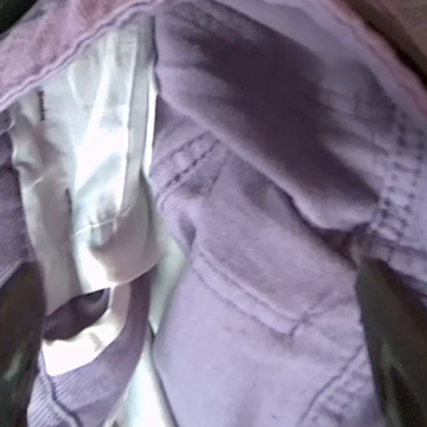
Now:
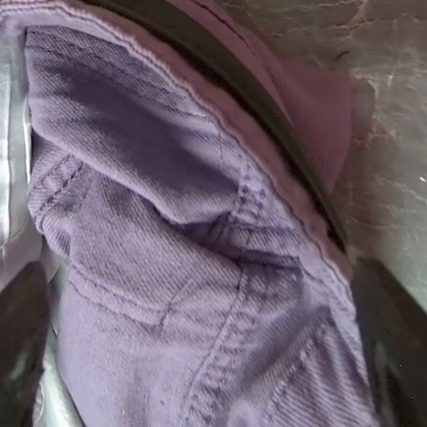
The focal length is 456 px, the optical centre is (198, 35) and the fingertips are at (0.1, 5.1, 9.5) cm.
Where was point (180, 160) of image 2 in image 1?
[320, 157]
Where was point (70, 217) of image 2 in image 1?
[198, 200]
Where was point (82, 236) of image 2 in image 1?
[212, 223]
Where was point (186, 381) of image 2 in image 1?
[306, 399]
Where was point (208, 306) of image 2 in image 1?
[347, 325]
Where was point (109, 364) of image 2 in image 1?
[229, 366]
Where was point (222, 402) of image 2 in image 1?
out of view
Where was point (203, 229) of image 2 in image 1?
[340, 238]
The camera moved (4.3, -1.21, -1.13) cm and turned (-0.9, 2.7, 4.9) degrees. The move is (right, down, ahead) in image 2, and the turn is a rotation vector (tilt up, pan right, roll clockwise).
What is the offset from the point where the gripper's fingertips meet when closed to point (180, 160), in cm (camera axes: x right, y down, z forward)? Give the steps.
In image 1: (320, 157)
Lens distortion: small
With the camera's turn undone = (320, 157) rotated by (0.9, -2.7, -4.9) degrees = (306, 138)
Parallax in x = 306 - 180 = 126 px
Pixels from centre = 306 - 198 = 108 px
Depth = (focal length × move right - pixels from centre × move ahead) / parallax = (456 × 4.3 - 108 × (-1.13)) / 126 = (1960.8 - (-122.04)) / 126 = 2082.84 / 126 = 16.5 cm
Right of the camera ≈ -0.7 cm
Down from the camera ≈ 4.2 cm
Offset = (right, down, depth) - fingertips = (-0.7, 4.2, 16.5) - (0.1, 5.1, 9.5) = (-0.8, -0.9, 7.0) cm
Between the fingers? no
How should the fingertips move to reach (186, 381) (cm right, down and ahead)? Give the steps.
In image 1: (306, 399)
Lens distortion: small
With the camera's turn undone = (306, 399) rotated by (0.9, -2.7, -4.9) degrees = (312, 374)
Parallax in x = 312 - 186 = 126 px
Pixels from centre = 312 - 198 = 114 px
Depth = (focal length × move right - pixels from centre × move ahead) / parallax = (456 × 4.3 - 114 × (-1.13)) / 126 = (1960.8 - (-128.82)) / 126 = 2089.62 / 126 = 16.6 cm
Right of the camera ≈ -0.4 cm
Down from the camera ≈ 11.8 cm
Offset = (right, down, depth) - fingertips = (-0.4, 11.8, 16.6) - (0.1, 5.1, 9.5) = (-0.5, 6.7, 7.1) cm
Between the fingers? no
